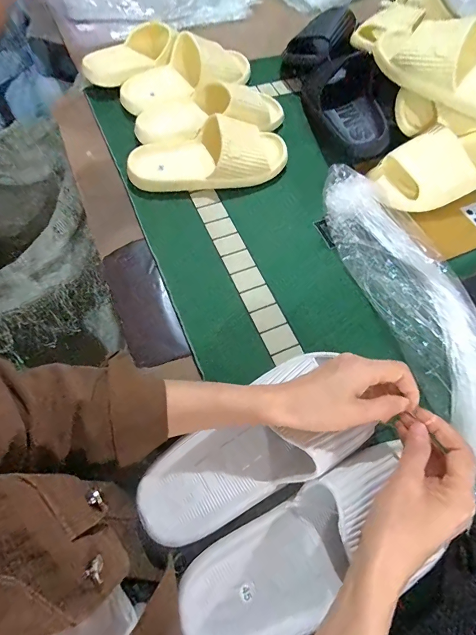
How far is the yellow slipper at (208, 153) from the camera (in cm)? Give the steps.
Edges: (126, 161), (287, 150)
Physical size across the view ≈ 23.3 cm
Apparent size = sqrt((287 - 126)^2 + (161 - 150)^2) = 161 px
Focal length ≈ 350 px
Depth = focal length * physical size / apparent size = 350 * 23.3 / 161 = 50.7 cm
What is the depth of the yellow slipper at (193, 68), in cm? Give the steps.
Edges: (120, 98), (248, 60)
Physical size across the view ≈ 22.6 cm
Apparent size = sqrt((248 - 120)^2 + (98 - 60)^2) = 134 px
Depth = focal length * physical size / apparent size = 350 * 22.6 / 134 = 59.0 cm
